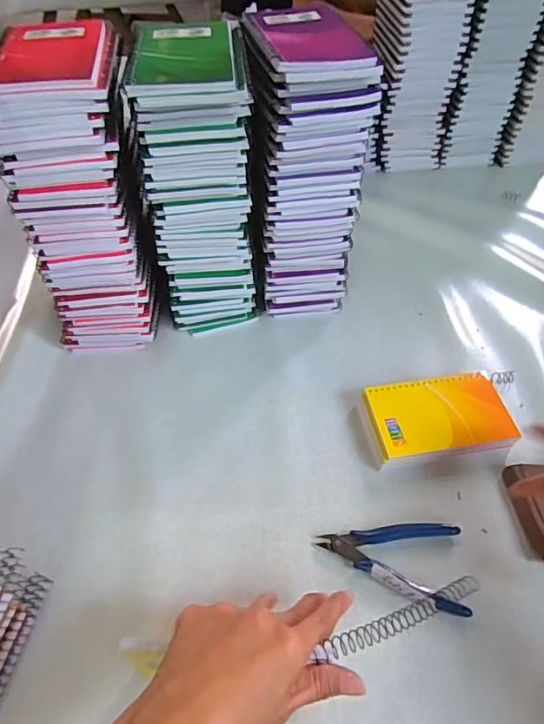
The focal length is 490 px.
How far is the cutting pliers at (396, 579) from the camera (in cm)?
40.5
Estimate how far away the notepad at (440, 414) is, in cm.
48.6
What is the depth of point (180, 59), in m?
0.40
